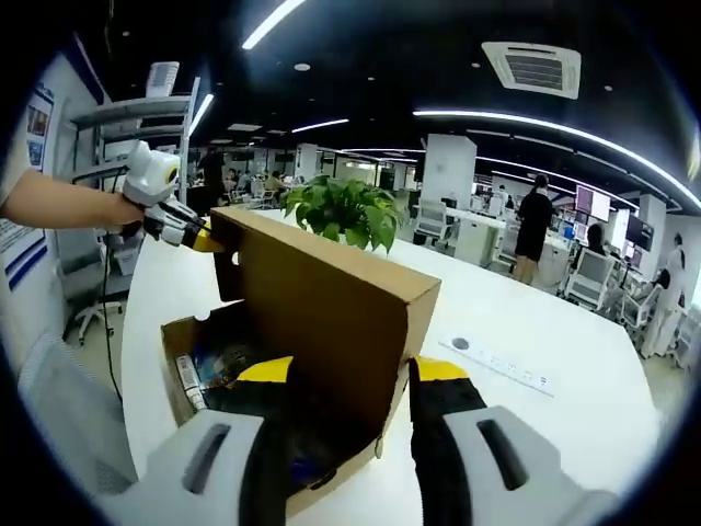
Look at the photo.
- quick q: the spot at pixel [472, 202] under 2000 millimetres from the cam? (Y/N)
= N.
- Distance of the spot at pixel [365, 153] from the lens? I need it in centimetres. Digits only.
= 556.2
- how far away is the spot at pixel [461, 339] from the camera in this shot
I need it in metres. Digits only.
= 0.441
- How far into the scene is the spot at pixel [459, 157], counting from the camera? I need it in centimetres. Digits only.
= 473.9
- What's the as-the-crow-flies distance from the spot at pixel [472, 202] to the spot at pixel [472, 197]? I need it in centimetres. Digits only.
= 11.6
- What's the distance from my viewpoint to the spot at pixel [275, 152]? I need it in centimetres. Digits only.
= 568.2
